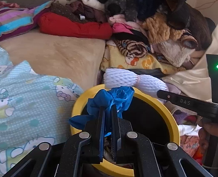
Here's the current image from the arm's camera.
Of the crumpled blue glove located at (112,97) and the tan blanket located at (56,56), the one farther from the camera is the tan blanket.
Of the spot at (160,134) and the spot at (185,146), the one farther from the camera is the spot at (185,146).
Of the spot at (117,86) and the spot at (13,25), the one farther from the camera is the spot at (13,25).
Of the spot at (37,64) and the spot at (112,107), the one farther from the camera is the spot at (37,64).
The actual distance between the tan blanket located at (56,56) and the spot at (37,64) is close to 0.109 m.
